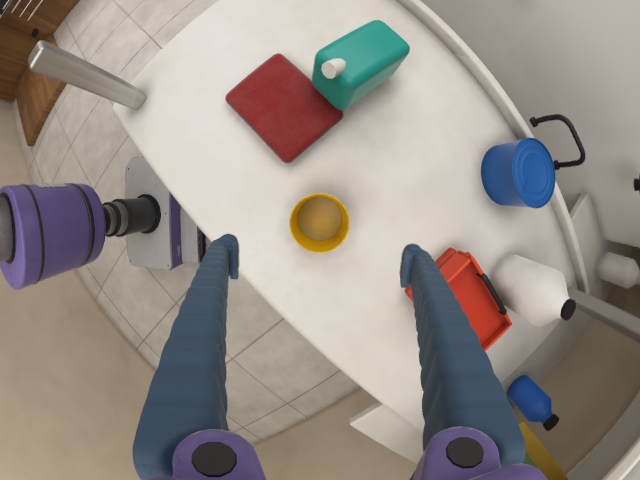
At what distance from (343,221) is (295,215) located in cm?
8.7

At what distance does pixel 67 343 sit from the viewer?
0.97 m

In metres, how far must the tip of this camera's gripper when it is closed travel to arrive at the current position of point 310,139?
0.25

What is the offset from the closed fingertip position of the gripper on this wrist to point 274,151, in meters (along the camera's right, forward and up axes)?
(-0.085, 0.151, 0.185)

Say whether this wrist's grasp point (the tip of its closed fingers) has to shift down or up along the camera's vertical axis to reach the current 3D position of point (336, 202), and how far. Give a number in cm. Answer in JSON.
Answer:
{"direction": "up", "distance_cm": 8.8}

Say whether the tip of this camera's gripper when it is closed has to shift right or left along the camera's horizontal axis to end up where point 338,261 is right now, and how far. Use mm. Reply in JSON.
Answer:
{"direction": "right", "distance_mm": 36}

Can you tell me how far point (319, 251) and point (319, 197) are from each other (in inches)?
4.71

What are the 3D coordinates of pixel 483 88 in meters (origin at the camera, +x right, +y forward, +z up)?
(0.378, 0.441, 0.350)

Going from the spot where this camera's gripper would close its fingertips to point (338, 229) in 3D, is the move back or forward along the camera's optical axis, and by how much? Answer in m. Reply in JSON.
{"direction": "forward", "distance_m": 0.192}

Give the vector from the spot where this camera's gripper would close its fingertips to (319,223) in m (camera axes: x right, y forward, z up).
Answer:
(-0.002, 0.191, 0.053)

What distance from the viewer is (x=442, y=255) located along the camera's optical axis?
496 mm

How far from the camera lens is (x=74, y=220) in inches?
19.99

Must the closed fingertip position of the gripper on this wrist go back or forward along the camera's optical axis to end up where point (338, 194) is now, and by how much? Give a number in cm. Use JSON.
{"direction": "forward", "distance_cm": 18.5}

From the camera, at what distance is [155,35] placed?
1.10 metres

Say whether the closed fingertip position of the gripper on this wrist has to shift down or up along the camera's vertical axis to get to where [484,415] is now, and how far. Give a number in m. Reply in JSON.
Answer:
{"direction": "down", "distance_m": 0.027}

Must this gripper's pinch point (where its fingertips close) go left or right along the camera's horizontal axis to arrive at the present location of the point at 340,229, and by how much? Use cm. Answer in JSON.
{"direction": "right", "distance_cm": 3.8}

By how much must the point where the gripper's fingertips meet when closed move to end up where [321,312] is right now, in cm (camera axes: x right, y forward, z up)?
(0.3, 22.5, -13.1)

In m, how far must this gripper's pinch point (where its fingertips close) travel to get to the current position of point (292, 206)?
0.21

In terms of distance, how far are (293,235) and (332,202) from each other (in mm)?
119

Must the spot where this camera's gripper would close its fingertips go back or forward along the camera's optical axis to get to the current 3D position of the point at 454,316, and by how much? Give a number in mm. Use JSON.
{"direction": "back", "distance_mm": 186}
